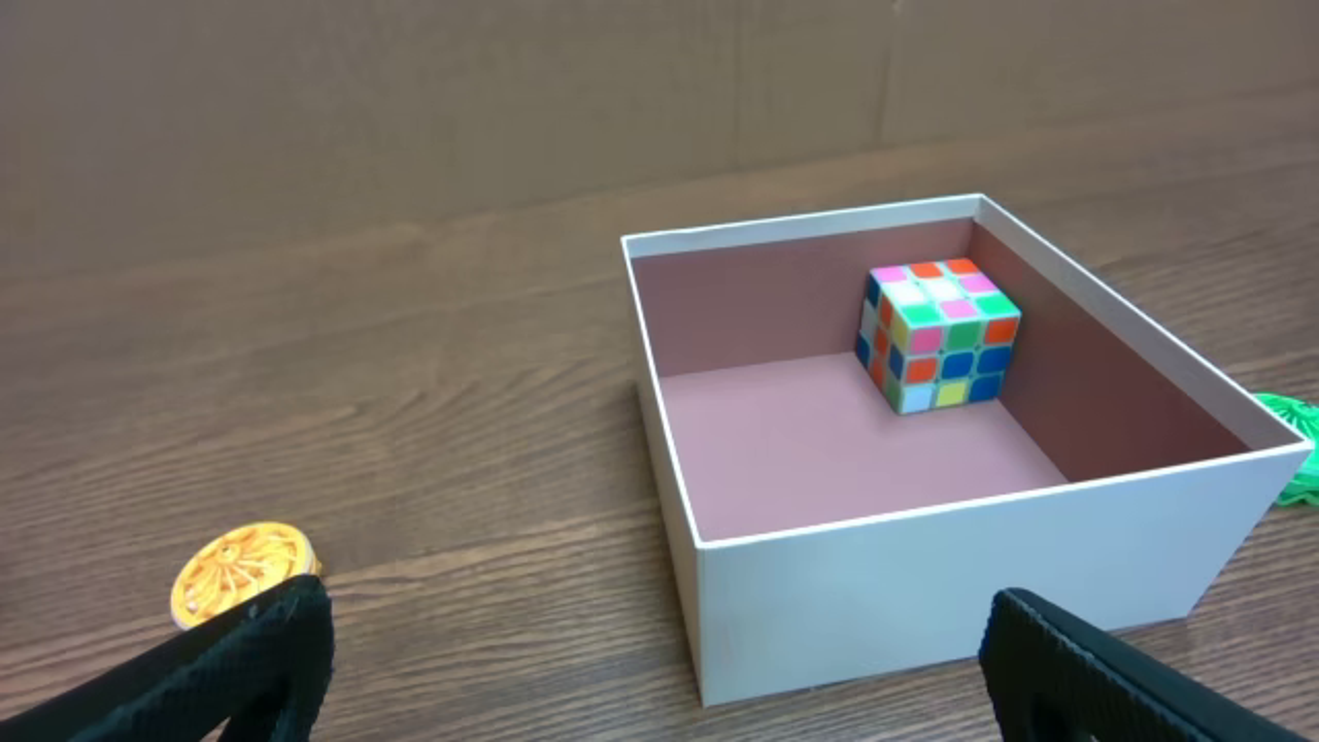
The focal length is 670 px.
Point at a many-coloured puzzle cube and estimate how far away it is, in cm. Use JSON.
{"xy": [940, 320], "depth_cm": 31.6}
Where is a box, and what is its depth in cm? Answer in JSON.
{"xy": [1083, 491], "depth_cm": 18.9}
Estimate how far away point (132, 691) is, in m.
0.062
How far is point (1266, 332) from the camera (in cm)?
38.5
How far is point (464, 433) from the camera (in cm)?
35.4
